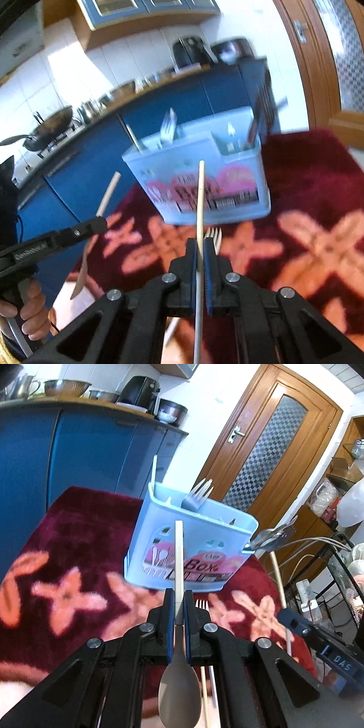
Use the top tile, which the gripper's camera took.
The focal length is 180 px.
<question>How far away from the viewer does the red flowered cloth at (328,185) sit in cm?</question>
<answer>22.0 centimetres</answer>
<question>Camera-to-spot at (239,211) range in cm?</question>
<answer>25.0 centimetres</answer>
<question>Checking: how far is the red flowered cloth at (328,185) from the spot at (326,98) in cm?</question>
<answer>126.0 centimetres</answer>
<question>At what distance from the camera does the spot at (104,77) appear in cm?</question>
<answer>98.3 centimetres</answer>
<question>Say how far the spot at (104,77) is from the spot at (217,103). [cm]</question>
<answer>78.4 centimetres</answer>
